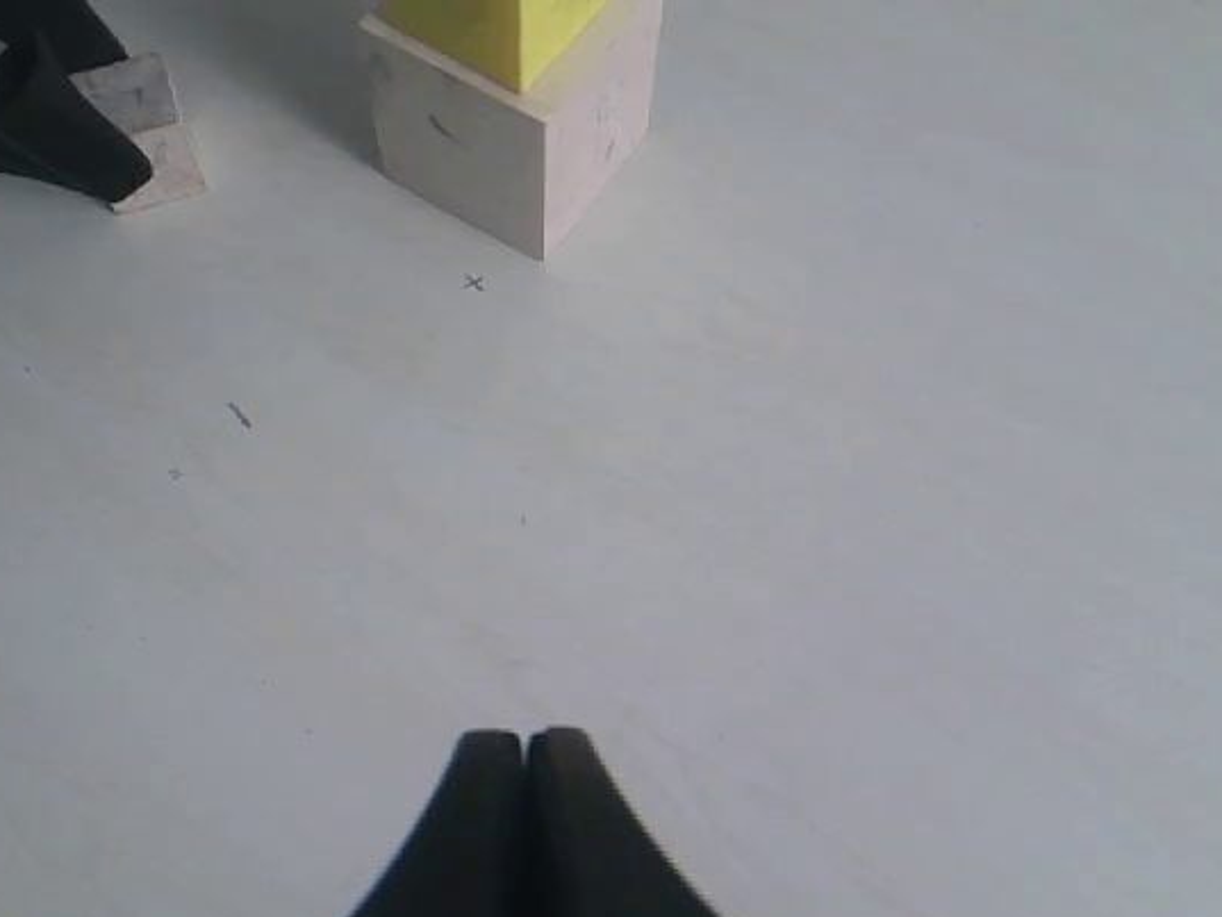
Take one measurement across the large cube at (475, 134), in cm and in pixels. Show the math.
Real size ≈ 10.9 cm
Opposite edges: (381, 141), (647, 123)
Size in pixels = √((647 - 381)² + (141 - 123)²) = 267 px
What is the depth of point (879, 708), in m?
0.376
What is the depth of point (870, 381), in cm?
42.7
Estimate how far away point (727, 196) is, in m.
0.465
